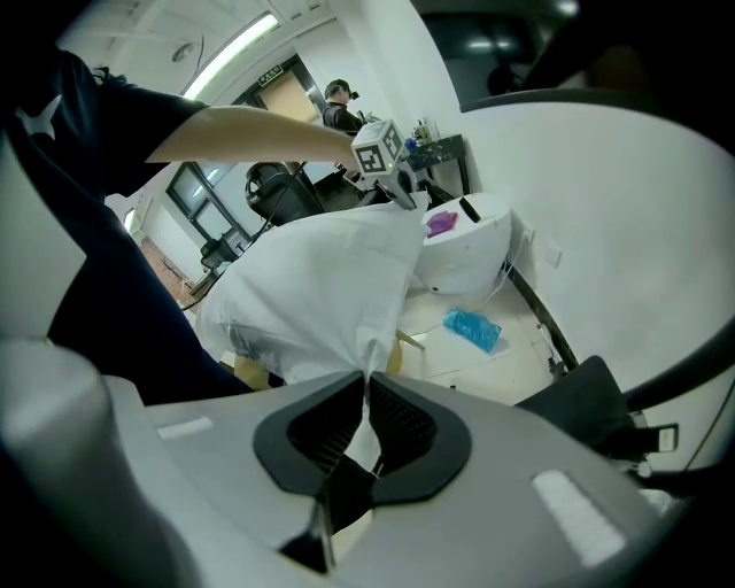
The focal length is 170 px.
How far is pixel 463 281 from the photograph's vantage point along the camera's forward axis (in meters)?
0.985

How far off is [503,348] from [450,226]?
703 millimetres

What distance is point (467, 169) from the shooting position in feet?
3.215

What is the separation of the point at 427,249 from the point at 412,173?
55.1 cm

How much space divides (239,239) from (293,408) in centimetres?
412.4

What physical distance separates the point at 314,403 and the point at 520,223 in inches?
43.25

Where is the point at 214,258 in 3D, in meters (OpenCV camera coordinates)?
(-2.381, -0.455, 2.150)

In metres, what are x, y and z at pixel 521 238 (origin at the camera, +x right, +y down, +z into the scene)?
(0.810, -0.264, 0.718)

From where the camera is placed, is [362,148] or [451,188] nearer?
[362,148]

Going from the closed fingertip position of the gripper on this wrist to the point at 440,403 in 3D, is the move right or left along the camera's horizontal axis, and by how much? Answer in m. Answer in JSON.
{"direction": "right", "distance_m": 0.040}

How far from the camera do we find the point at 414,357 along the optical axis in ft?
3.136

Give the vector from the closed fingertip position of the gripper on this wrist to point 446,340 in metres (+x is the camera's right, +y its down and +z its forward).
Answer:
(0.462, 0.251, 0.832)

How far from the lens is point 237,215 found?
8.858ft

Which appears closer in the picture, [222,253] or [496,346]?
[496,346]

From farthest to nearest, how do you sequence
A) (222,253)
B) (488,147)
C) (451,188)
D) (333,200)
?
(333,200), (222,253), (451,188), (488,147)

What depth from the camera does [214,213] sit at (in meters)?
2.597

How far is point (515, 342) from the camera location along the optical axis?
2.437ft

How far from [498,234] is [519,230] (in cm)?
16.2

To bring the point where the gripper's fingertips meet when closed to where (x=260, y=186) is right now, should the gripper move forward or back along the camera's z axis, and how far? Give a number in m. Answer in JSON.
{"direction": "forward", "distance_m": 0.568}

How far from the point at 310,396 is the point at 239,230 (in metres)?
3.990

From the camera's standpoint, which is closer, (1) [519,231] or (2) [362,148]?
(2) [362,148]

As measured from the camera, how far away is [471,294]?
1.052m

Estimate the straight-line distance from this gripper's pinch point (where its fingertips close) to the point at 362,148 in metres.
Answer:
0.333

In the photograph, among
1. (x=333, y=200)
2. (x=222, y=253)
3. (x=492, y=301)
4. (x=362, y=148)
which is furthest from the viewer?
(x=333, y=200)

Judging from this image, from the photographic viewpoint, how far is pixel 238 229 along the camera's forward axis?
287.7cm

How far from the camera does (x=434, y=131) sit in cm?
111.2

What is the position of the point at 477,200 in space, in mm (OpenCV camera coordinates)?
(614, -495, 822)
